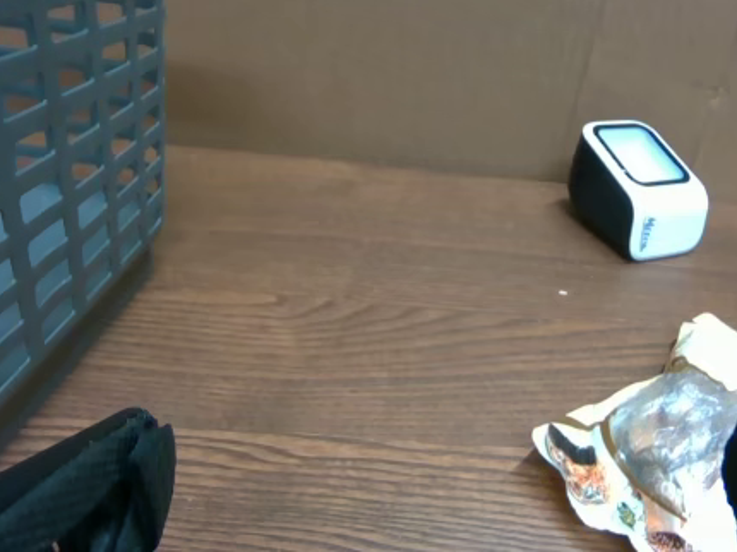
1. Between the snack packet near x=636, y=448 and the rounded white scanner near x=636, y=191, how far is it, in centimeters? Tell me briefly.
approx 25.1 centimeters
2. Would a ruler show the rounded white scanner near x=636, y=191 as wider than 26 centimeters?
no
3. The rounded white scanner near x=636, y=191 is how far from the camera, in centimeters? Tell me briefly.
Somewhere near 47.2 centimeters.
